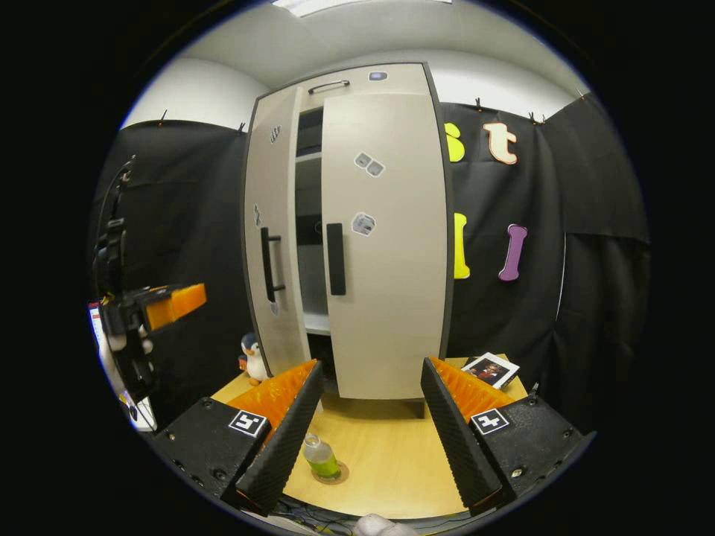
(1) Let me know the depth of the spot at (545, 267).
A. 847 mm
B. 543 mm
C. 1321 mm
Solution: A
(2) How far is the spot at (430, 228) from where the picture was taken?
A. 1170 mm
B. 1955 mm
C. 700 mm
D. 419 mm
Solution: D
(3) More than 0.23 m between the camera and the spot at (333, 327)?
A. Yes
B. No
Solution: A
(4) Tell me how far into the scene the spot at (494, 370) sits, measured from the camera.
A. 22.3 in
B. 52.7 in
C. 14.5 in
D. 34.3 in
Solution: A
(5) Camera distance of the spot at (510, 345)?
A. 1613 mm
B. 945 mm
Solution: B
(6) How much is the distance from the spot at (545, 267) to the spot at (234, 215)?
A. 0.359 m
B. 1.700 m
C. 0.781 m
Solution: B
